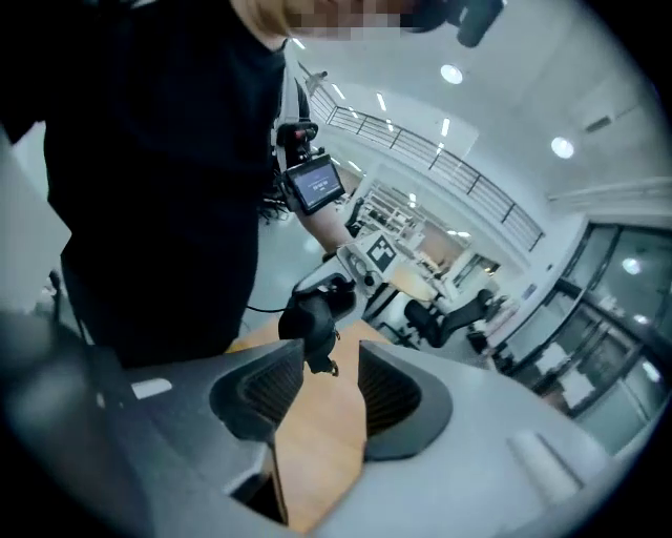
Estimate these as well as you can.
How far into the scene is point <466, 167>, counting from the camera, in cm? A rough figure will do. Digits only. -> 312
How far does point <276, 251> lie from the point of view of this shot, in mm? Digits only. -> 2485
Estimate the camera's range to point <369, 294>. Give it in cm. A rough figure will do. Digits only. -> 27
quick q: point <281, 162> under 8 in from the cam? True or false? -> False
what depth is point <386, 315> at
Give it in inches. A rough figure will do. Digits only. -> 90
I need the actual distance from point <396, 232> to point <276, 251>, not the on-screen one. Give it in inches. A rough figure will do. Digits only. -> 148
